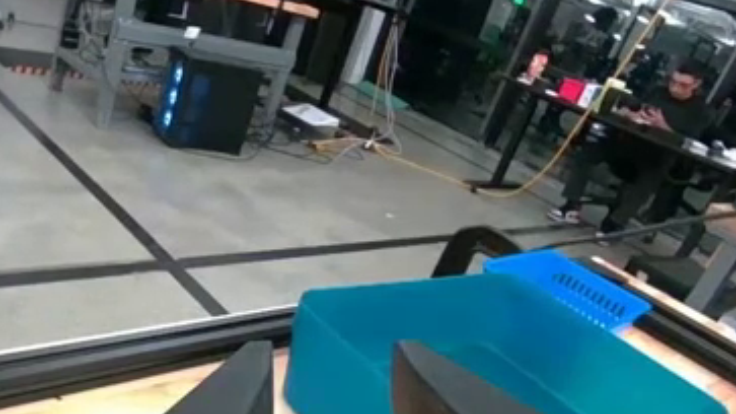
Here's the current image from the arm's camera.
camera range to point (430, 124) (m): 5.1
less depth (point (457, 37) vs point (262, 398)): point (262, 398)
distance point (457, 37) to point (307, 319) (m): 4.9
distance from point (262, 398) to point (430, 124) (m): 5.1
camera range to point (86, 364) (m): 0.3
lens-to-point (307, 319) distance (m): 0.4
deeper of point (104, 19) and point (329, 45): point (329, 45)
